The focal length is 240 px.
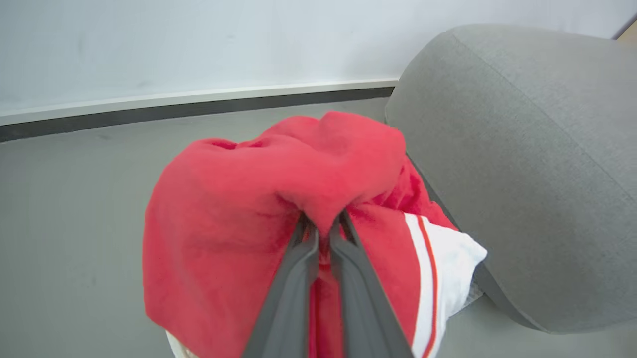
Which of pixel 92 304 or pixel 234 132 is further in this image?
pixel 234 132

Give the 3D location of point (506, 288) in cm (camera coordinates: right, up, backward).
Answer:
(32.2, -16.9, -40.4)

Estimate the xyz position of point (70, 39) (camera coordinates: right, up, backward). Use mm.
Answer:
(-447, 273, -404)

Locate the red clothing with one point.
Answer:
(234,208)

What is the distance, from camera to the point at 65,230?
16.68 inches

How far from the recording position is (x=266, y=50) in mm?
565

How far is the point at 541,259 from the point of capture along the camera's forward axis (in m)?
0.343

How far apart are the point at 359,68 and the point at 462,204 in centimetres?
48.8

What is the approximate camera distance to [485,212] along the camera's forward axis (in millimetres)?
404

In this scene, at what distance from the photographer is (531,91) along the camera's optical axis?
1.138 ft

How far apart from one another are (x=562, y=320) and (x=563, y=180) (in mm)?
215

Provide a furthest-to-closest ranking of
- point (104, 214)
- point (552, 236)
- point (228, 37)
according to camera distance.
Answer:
point (228, 37), point (104, 214), point (552, 236)

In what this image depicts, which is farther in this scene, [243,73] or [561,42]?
[243,73]

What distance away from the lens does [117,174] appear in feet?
1.650

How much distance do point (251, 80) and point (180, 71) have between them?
0.161 m

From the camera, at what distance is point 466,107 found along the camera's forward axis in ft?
1.321

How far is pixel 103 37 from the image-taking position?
1.389 ft

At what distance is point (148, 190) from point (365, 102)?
66.1 cm
